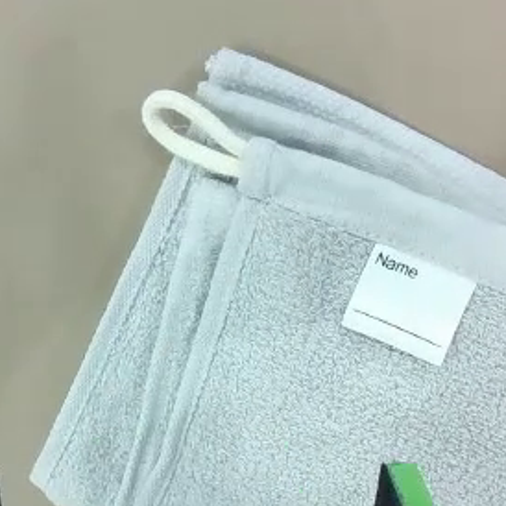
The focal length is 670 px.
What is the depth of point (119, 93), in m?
0.21
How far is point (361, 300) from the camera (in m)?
0.20
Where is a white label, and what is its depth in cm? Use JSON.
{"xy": [407, 303], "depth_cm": 19.1}
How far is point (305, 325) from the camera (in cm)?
20.2
